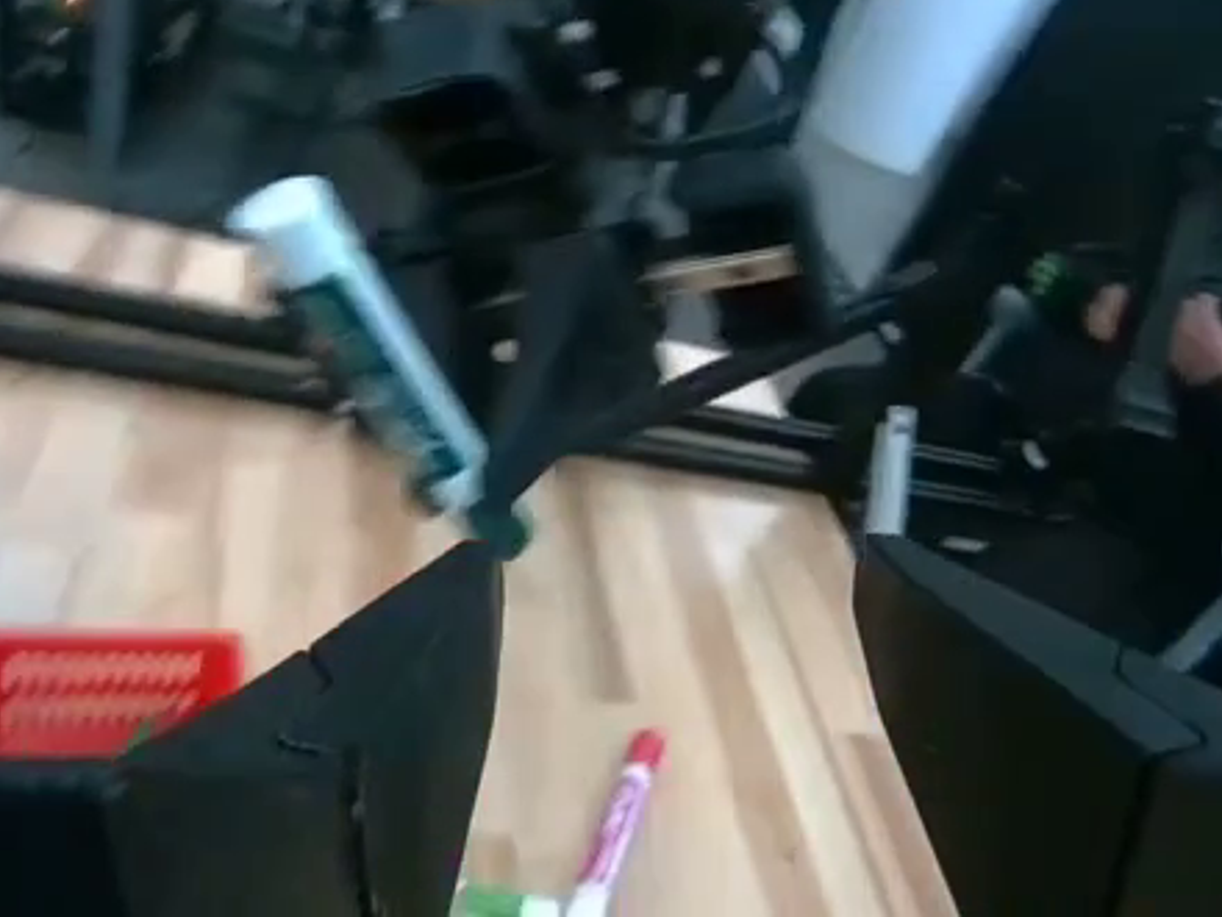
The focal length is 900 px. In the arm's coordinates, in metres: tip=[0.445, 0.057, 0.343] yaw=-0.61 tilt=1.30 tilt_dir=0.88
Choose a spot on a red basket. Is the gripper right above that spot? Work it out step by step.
Red basket: pixel (54, 693)
Where the gripper would land: below the picture
Gap right in the picture ≈ -0.172 m
Gap up in the picture ≈ 0.174 m
Picture right, in the arm's axes = (cos(yaw), sin(yaw)) = (cos(-0.61), sin(-0.61)) = (0.820, -0.573)
Picture up, in the arm's axes = (-sin(yaw), cos(yaw)) = (0.573, 0.820)
Move = gap right × picture right + gap up × picture up = -0.172 × (0.820, -0.573) + 0.174 × (0.573, 0.820) = (-0.041, 0.241) m
New position = tip + move = (0.445, 0.057) + (-0.041, 0.241) = (0.404, 0.298) m
Distance to move = √((-0.041)² + 0.241²) = 0.244 m
Lined up (within 0.02 m)? 0.244 ≥ 0.02, so no
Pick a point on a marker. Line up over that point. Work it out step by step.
Marker: pixel (609, 862)
Where the gripper would land: below the picture
Gap right in the picture ≈ 0.099 m
Gap up in the picture ≈ 0.159 m
Picture right, in the arm's axes = (cos(yaw), sin(yaw)) = (cos(-0.61), sin(-0.61)) = (0.820, -0.573)
Picture up, in the arm's axes = (-sin(yaw), cos(yaw)) = (0.573, 0.820)
Move = gap right × picture right + gap up × picture up = 0.099 × (0.820, -0.573) + 0.159 × (0.573, 0.820) = (0.172, 0.074) m
New position = tip + move = (0.445, 0.057) + (0.172, 0.074) = (0.617, 0.131) m
Distance to move = √(0.172² + 0.074²) = 0.187 m
Lined up already (within 0.02 m)? 0.187 ≥ 0.02, so no
